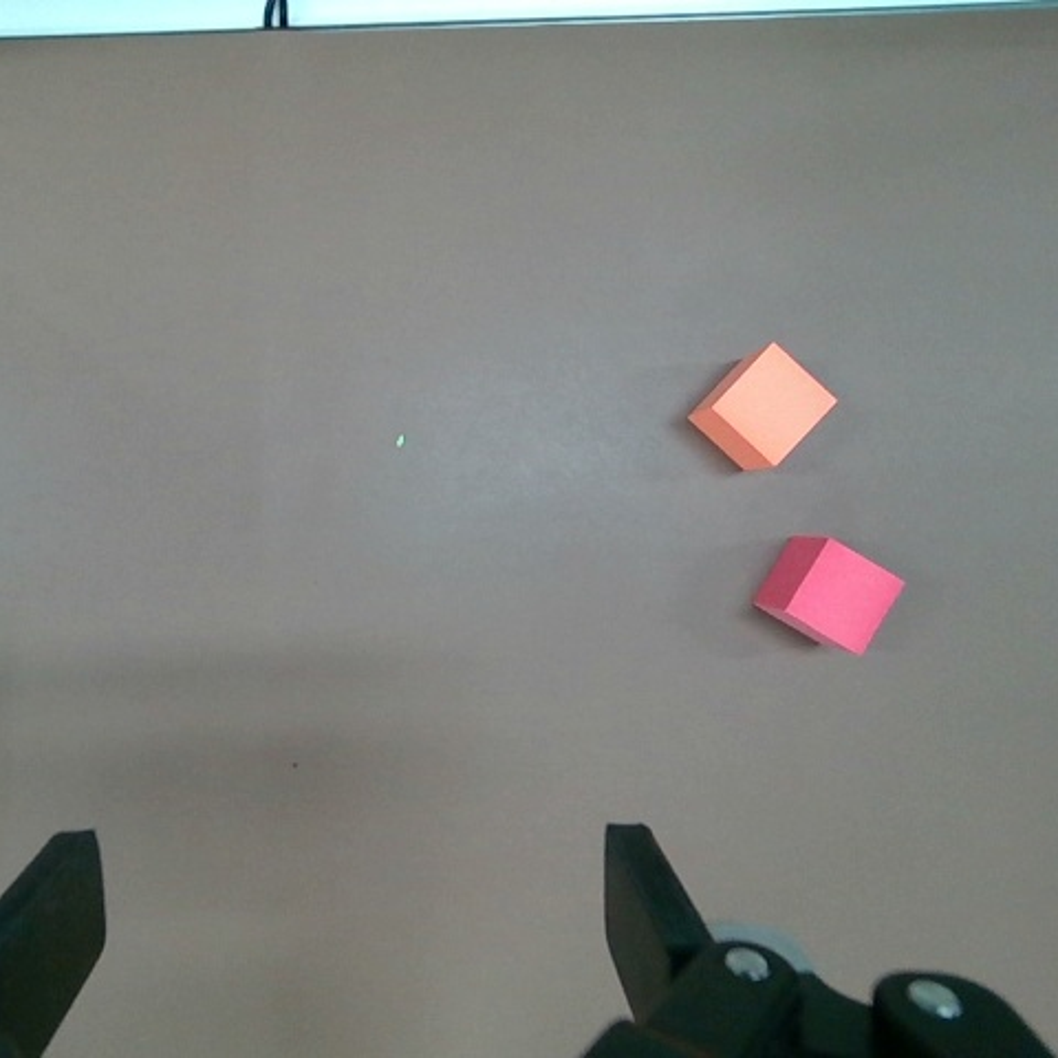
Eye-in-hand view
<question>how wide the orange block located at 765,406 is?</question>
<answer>74 millimeters.</answer>
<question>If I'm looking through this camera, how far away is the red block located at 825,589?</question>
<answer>582 millimeters.</answer>
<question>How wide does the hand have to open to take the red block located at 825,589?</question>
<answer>79 millimeters.</answer>
